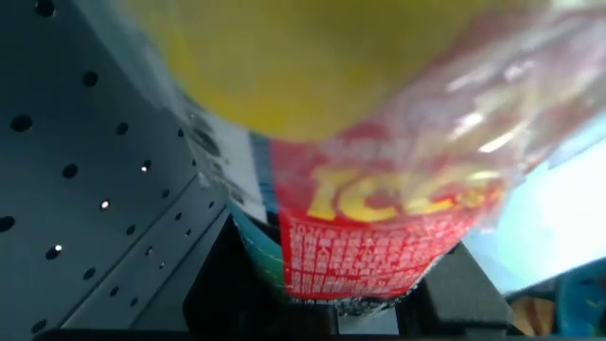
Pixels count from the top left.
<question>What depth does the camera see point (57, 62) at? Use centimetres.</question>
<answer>9.3cm</answer>
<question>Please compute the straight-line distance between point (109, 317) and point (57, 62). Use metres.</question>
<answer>0.134m</answer>
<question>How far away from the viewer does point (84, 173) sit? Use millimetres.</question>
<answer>116mm</answer>
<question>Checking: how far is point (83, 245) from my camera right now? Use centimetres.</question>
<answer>12.9cm</answer>
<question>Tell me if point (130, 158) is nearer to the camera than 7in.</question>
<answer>Yes</answer>
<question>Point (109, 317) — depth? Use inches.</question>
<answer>6.4in</answer>
